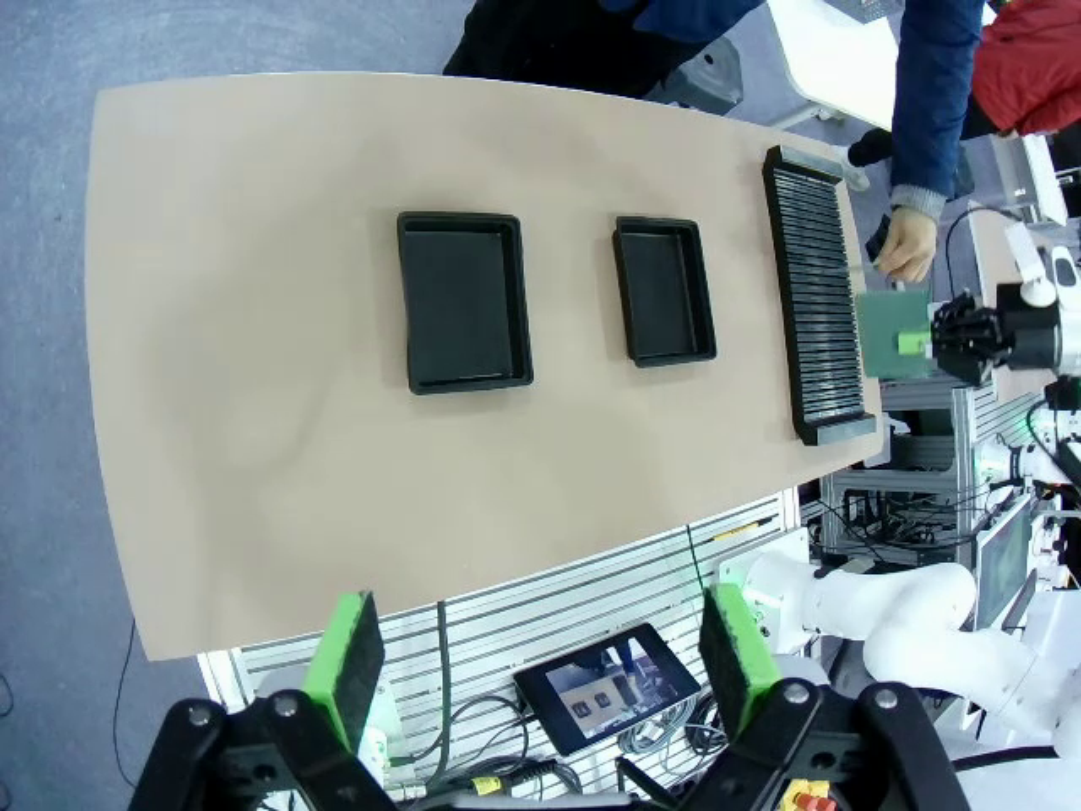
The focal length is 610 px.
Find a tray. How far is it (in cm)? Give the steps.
Pixel: (463, 283)
Endpoints: (406, 303), (524, 294)
Size in the image = sqrt((524 - 406)**2 + (303 - 294)**2) = 118 px
Physical size ~ 13.0 cm
Distance from the camera = focal length * physical size / size in the image = 610 * 13.0 / 118 = 67.2 cm
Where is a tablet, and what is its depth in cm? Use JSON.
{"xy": [592, 693], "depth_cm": 80.7}
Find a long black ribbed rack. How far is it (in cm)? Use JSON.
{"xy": [801, 181], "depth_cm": 90.8}
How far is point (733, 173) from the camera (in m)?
0.860
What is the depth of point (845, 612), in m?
0.852
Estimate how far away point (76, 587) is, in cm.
110.5
